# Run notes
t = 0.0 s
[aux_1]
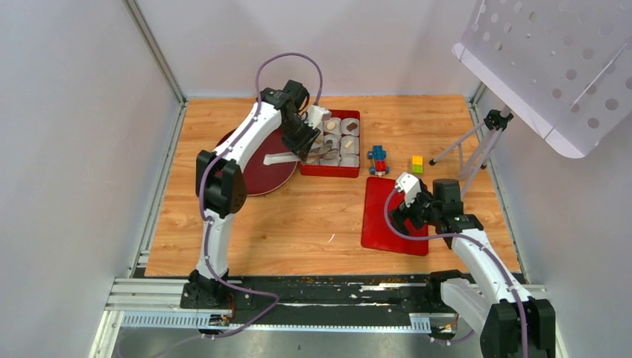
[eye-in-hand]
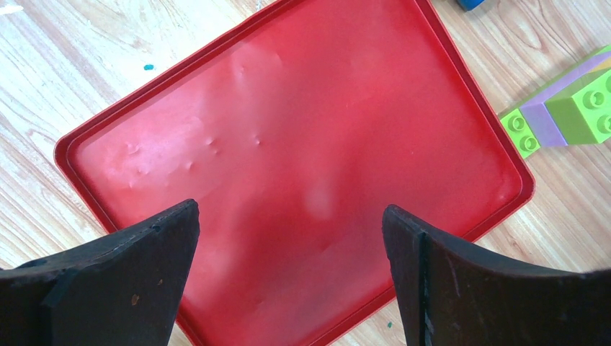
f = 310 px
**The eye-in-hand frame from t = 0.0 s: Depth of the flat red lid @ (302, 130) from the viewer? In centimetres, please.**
20 cm

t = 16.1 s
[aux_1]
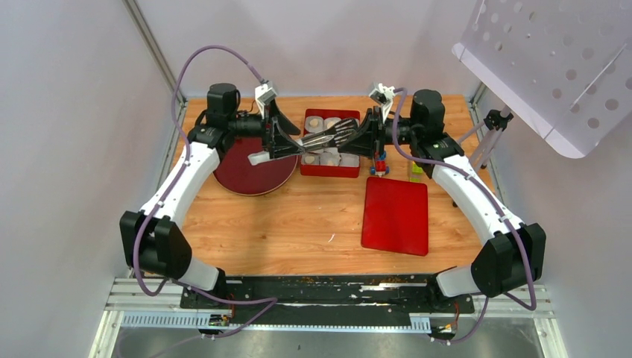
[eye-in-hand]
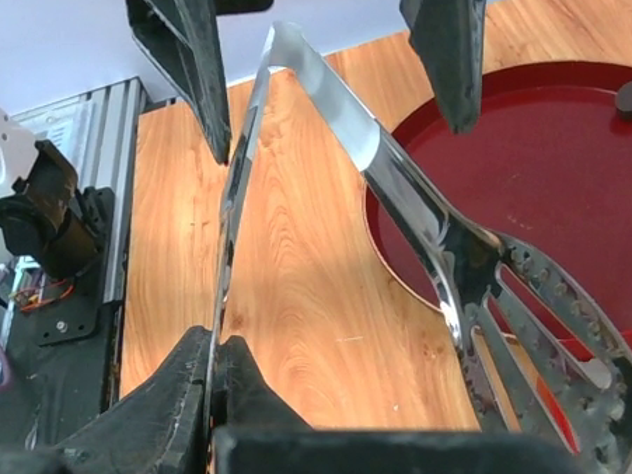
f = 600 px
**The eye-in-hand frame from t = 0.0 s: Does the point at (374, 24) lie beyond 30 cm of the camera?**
no

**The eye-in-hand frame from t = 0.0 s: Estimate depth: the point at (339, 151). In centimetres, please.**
20 cm

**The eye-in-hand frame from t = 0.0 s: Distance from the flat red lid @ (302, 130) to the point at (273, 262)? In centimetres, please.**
9 cm

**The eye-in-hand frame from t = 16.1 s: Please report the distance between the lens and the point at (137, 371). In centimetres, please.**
53 cm

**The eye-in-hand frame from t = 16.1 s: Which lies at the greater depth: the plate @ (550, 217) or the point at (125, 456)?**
the plate @ (550, 217)

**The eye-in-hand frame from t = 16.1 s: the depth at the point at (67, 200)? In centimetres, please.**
55 cm

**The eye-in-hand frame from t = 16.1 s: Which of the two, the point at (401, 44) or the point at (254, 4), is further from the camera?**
the point at (401, 44)

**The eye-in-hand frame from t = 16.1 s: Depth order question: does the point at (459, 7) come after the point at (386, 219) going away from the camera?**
no

